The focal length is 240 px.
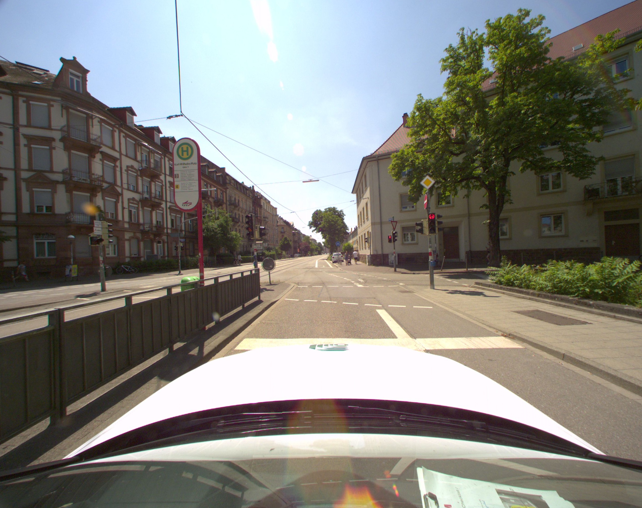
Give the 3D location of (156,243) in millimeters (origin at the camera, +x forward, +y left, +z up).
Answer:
(30600, 21479, 1177)

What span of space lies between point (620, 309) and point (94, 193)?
3329 cm

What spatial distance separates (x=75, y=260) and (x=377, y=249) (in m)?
27.2

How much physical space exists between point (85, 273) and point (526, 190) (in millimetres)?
37256

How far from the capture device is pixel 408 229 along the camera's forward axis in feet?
72.8

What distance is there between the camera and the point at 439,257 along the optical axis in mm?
20941

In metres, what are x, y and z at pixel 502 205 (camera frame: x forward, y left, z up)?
(15.56, -11.48, 3.00)

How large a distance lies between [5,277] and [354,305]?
29195 mm

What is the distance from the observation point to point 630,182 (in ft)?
46.1

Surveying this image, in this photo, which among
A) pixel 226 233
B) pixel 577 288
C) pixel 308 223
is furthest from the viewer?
pixel 308 223

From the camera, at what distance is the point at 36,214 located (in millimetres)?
20082

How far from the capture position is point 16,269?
18261 mm

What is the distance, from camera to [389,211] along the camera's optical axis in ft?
74.3

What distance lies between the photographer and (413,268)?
63.2 feet

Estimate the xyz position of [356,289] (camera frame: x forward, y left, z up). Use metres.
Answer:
(10.12, -1.30, -1.53)

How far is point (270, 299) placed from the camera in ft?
26.3

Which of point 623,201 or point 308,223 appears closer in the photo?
point 623,201

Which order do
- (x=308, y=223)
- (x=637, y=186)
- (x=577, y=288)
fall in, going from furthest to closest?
(x=308, y=223)
(x=637, y=186)
(x=577, y=288)

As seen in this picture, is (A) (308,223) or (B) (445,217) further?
(A) (308,223)

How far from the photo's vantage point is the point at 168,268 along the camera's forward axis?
27337mm

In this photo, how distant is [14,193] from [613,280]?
116ft

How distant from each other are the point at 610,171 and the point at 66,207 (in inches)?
1610
